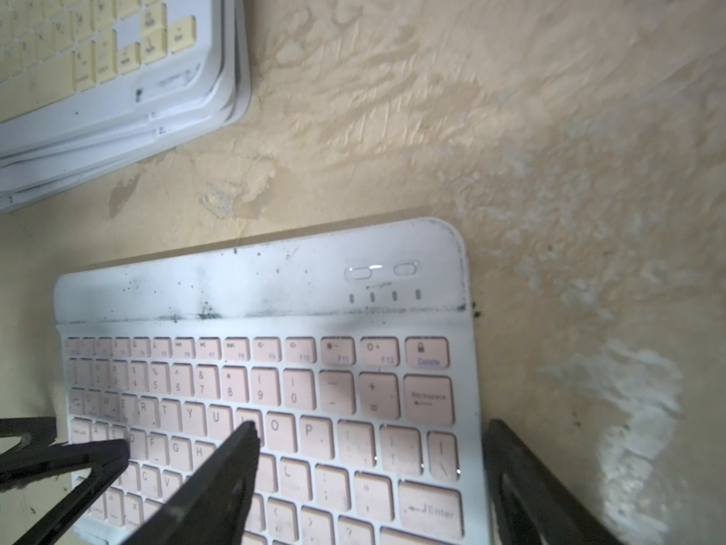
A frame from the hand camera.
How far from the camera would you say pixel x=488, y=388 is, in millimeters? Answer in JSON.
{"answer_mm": 97}
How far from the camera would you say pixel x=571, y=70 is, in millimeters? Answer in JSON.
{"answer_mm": 85}
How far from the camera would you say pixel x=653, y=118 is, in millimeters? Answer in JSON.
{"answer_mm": 78}
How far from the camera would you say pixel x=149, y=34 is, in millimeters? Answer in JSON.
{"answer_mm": 120}
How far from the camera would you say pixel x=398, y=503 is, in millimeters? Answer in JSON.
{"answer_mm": 104}
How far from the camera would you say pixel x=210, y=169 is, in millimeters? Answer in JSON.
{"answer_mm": 145}
